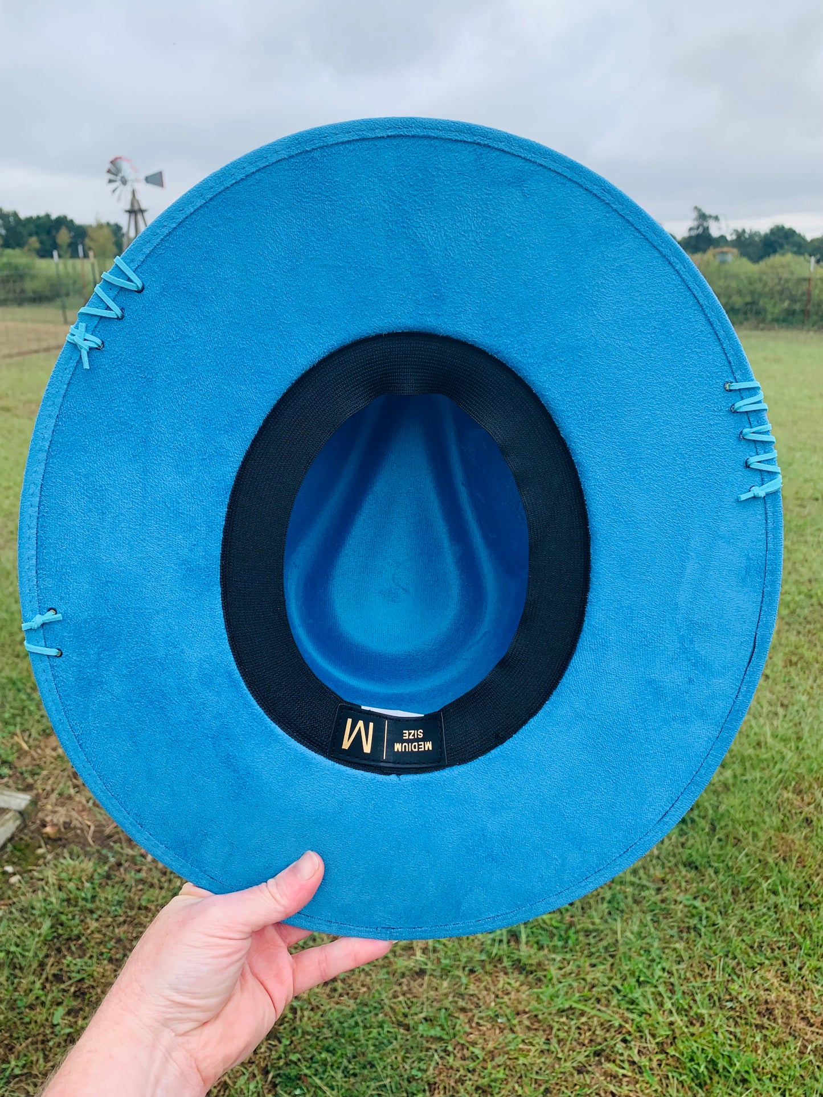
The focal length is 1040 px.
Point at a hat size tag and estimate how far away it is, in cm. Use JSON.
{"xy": [388, 739], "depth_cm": 51.8}
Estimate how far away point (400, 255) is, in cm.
46.7
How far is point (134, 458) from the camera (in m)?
0.476
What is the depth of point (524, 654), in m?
0.513
